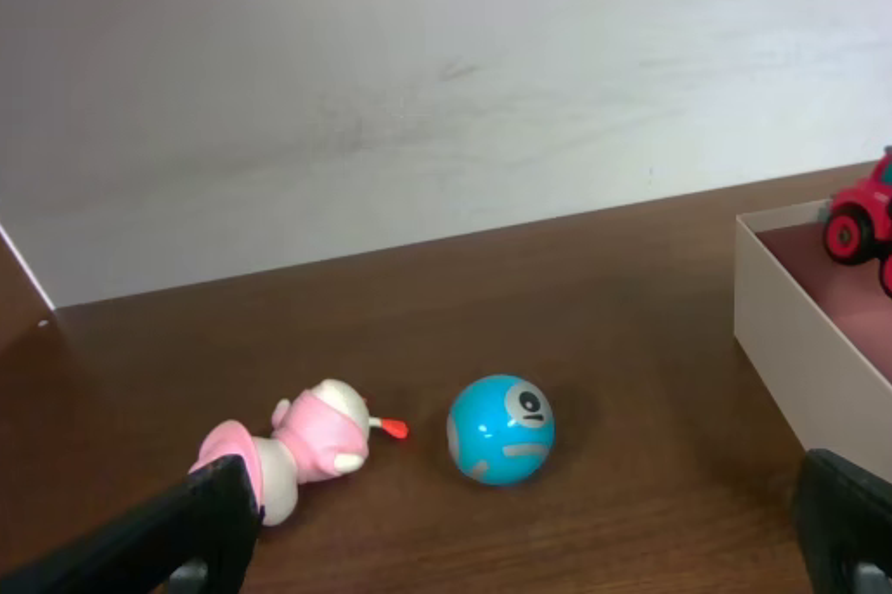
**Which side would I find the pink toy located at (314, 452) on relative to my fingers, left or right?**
Left

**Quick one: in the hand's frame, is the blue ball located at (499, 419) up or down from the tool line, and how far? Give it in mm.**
117 millimeters down

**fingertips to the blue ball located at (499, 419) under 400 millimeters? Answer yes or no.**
Yes

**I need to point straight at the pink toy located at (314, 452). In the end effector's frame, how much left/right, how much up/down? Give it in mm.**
123 millimeters left, 155 millimeters down

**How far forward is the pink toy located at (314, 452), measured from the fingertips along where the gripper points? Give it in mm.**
174 millimeters

